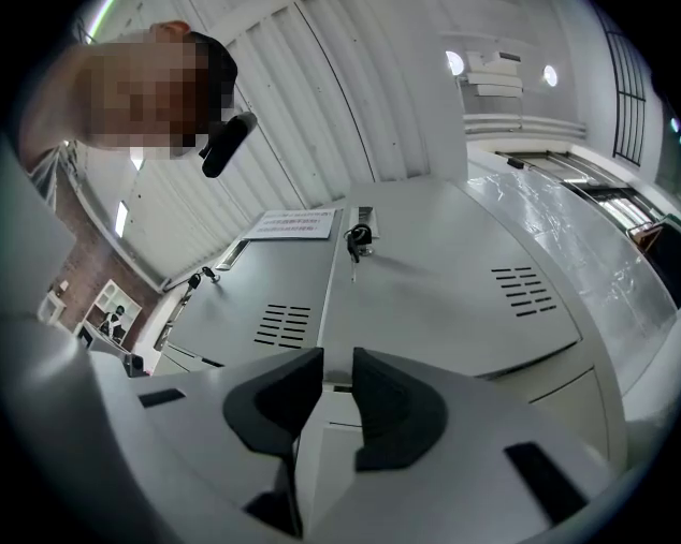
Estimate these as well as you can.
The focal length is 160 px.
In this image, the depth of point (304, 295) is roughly 24.8 centimetres.
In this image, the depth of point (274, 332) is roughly 20.7 centimetres.
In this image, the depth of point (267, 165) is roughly 130.7 centimetres.
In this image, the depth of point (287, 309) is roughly 23.2 centimetres.
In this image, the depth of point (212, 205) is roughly 161.1 centimetres.
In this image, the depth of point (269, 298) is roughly 24.7 centimetres.
